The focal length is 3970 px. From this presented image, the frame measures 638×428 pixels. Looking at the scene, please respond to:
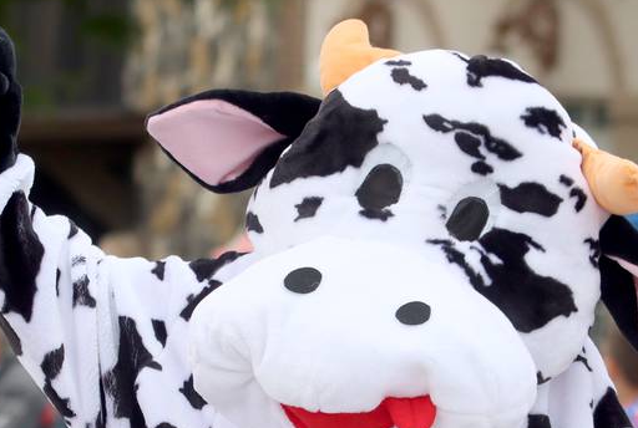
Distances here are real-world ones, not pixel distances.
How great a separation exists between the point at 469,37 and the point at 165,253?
4.98 meters

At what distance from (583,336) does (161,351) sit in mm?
662

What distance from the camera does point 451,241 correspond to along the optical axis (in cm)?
553

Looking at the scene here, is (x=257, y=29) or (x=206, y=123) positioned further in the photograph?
(x=257, y=29)

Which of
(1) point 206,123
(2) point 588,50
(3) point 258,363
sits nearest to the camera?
(3) point 258,363

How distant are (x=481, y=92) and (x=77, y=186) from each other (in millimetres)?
30883

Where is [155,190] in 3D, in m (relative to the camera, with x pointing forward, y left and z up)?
(35.71, 1.47, 0.21)

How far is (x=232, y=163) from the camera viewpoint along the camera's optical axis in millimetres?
6157

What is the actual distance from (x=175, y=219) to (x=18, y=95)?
30.0 metres

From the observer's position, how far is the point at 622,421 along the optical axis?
6041 mm

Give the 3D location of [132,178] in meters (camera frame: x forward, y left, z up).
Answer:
(36.46, 1.71, 0.33)

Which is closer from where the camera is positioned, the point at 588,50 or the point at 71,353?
the point at 71,353

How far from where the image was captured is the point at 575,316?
561 cm

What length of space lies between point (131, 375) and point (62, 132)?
2906cm

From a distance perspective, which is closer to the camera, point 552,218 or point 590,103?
point 552,218

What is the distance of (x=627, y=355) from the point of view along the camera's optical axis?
10.8 m

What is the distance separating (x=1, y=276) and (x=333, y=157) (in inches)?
19.8

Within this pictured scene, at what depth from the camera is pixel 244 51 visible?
34858 mm

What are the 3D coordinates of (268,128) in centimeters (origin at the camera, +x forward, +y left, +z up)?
(612, 8, 13)

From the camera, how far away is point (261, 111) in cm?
609

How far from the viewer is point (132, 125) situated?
34934mm

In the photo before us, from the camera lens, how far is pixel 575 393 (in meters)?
5.93

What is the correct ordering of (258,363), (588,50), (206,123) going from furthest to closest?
(588,50), (206,123), (258,363)
